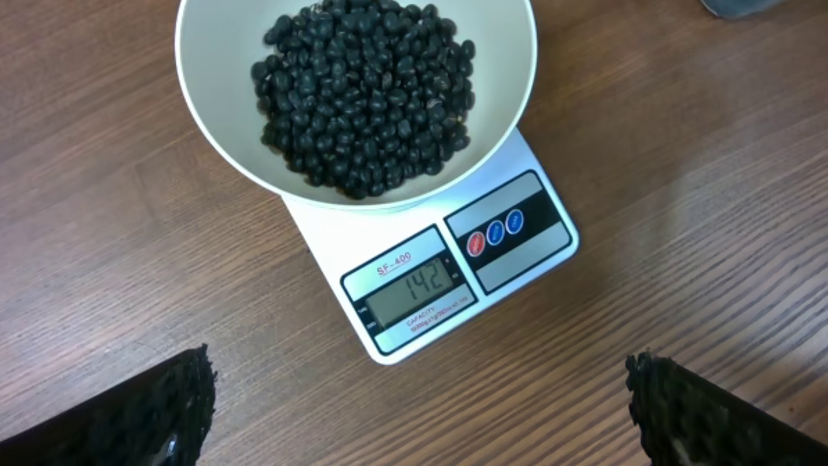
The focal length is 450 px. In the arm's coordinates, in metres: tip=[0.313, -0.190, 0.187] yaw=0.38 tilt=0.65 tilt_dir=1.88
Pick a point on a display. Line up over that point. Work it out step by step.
Display: pixel (405, 294)
Going straight down, the gripper lands at: (414, 328)
Gap right in the image ≈ -0.006 m
Gap up in the image ≈ 0.021 m
Image right, in the arm's axes = (cos(yaw), sin(yaw)) = (cos(0.38), sin(0.38)) = (0.929, 0.371)
Image up, in the arm's axes = (-sin(yaw), cos(yaw)) = (-0.371, 0.929)
Move = gap right × image right + gap up × image up = -0.006 × (0.929, 0.371) + 0.021 × (-0.371, 0.929) = (-0.013, 0.017) m
New position = tip + move = (0.313, -0.190) + (-0.013, 0.017) = (0.300, -0.173) m
Distance to move = √((-0.013)² + 0.017²) = 0.021 m
Lined up before moving (within 0.02 m)? 0.021 ≥ 0.02, so no
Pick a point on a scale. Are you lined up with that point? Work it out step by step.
Scale: pixel (423, 264)
Going straight down, the gripper lands at: (414, 328)
Gap right in the image ≈ 0.005 m
Gap up in the image ≈ 0.039 m
Image right, in the arm's axes = (cos(yaw), sin(yaw)) = (cos(0.38), sin(0.38)) = (0.929, 0.371)
Image up, in the arm's axes = (-sin(yaw), cos(yaw)) = (-0.371, 0.929)
Move = gap right × image right + gap up × image up = 0.005 × (0.929, 0.371) + 0.039 × (-0.371, 0.929) = (-0.010, 0.038) m
New position = tip + move = (0.313, -0.190) + (-0.010, 0.038) = (0.303, -0.152) m
Distance to move = √((-0.010)² + 0.038²) = 0.039 m
Lined up (within 0.02 m)? 0.039 ≥ 0.02, so no
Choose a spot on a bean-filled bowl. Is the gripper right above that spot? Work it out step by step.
Bean-filled bowl: pixel (358, 68)
Going straight down, the gripper lands at: (414, 328)
Gap right in the image ≈ -0.035 m
Gap up in the image ≈ 0.147 m
Image right, in the arm's axes = (cos(yaw), sin(yaw)) = (cos(0.38), sin(0.38)) = (0.929, 0.371)
Image up, in the arm's axes = (-sin(yaw), cos(yaw)) = (-0.371, 0.929)
Move = gap right × image right + gap up × image up = -0.035 × (0.929, 0.371) + 0.147 × (-0.371, 0.929) = (-0.087, 0.124) m
New position = tip + move = (0.313, -0.190) + (-0.087, 0.124) = (0.226, -0.066) m
Distance to move = √((-0.087)² + 0.124²) = 0.151 m
Lined up (within 0.02 m)? 0.151 ≥ 0.02, so no
